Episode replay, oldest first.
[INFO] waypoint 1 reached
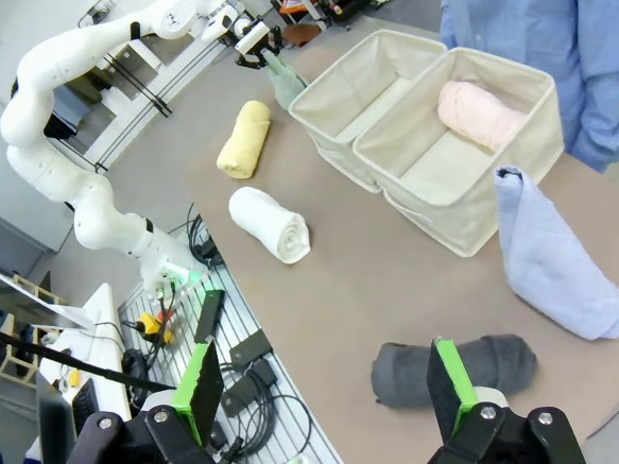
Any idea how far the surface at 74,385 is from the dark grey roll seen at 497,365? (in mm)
1289 mm

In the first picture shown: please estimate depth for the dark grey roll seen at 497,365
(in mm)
391 mm

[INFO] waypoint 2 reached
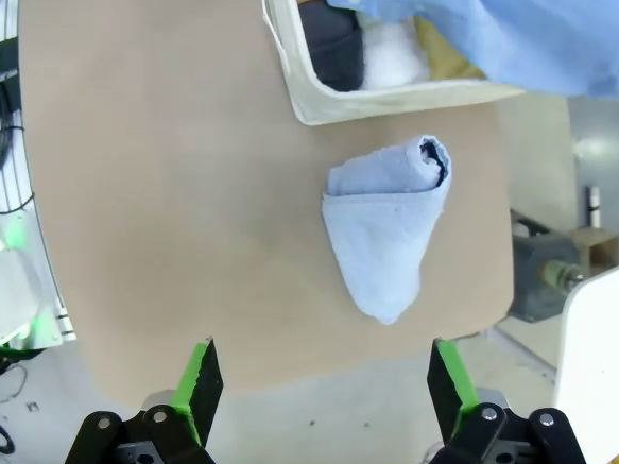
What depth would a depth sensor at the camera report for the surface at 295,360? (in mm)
471 mm

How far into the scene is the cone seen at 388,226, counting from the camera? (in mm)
327 mm

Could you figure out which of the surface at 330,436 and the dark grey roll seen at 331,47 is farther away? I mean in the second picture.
the surface at 330,436

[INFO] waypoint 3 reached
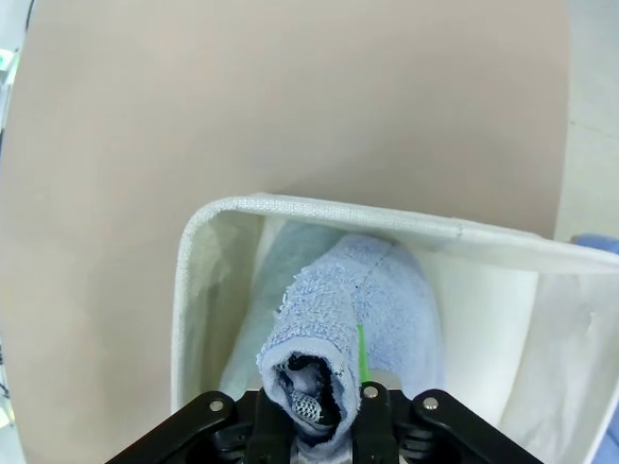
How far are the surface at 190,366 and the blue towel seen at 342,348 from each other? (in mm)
145 mm

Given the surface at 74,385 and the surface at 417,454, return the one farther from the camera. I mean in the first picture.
the surface at 74,385

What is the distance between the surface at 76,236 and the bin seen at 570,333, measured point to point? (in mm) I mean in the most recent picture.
458 mm

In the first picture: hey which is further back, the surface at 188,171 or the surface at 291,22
the surface at 291,22

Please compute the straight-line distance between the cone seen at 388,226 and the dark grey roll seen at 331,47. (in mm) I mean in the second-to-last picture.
172 mm

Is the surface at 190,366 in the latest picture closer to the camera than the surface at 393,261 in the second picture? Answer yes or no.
yes

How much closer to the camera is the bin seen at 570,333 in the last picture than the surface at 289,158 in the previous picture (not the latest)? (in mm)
182 mm

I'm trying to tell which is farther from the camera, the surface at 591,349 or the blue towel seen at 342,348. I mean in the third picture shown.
the surface at 591,349

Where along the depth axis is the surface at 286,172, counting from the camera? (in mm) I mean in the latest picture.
320 mm

